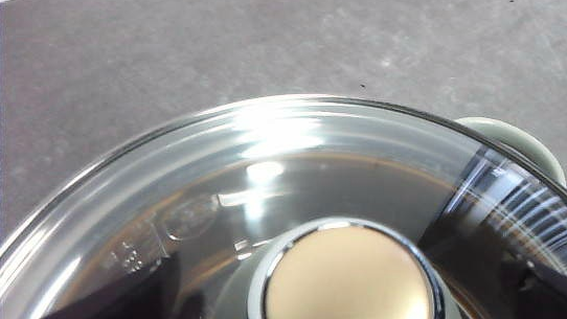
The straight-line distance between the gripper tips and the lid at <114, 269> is 0.103 metres.
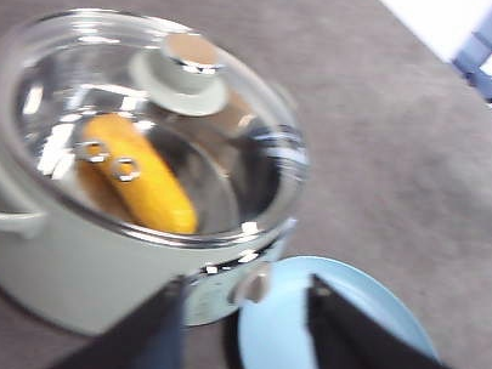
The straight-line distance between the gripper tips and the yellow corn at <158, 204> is 0.298 metres.
